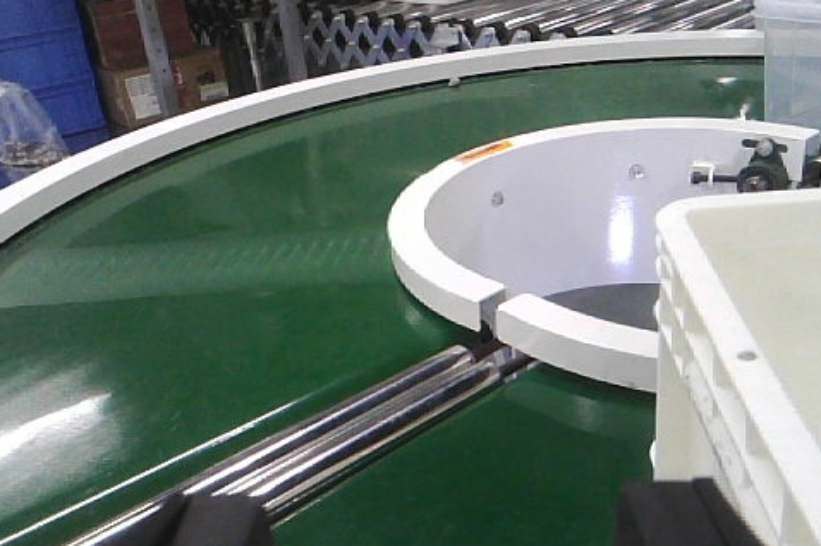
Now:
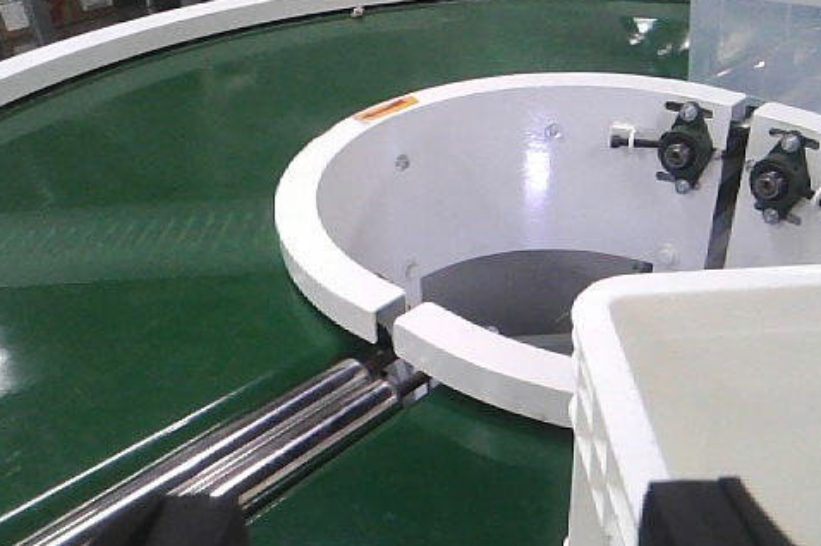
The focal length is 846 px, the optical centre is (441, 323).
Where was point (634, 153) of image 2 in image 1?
[714, 188]
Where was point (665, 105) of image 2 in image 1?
[742, 143]
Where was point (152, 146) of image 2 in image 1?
[276, 190]
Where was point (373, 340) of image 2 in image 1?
[477, 329]
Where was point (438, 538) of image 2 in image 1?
[541, 477]
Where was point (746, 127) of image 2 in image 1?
[820, 161]
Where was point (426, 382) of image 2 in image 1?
[526, 364]
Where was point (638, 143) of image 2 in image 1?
[717, 178]
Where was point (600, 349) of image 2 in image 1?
[681, 245]
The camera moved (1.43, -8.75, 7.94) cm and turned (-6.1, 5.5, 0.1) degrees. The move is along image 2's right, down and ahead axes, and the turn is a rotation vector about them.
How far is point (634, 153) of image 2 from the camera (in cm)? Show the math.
In image 1: (714, 188)
Lens distortion: small
Without the rotation = (714, 188) rotated by (6.1, -5.5, -0.1) degrees = (631, 98)
Shift in y = 98 - 153 = -55 px
Pixels from centre = 98 - 323 = -225 px
Depth = (focal length · move down - pixels from centre · move ahead) / shift = (846 · (-8.75) - (-225) · 7.94) / (-55) = (-7402.5 - (-1786.5)) / (-55) = -5616 / (-55) = 102.1 cm
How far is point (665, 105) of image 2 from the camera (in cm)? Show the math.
In image 1: (742, 143)
Lens distortion: small
Without the rotation = (742, 143) rotated by (6.1, -5.5, -0.1) degrees = (660, 53)
Shift in y = 53 - 105 = -52 px
Pixels from centre = 53 - 323 = -270 px
Depth = (focal length · move down - pixels from centre · move ahead) / shift = (846 · (-8.75) - (-270) · 7.94) / (-52) = (-7402.5 - (-2143.8)) / (-52) = -5258.7 / (-52) = 101.1 cm
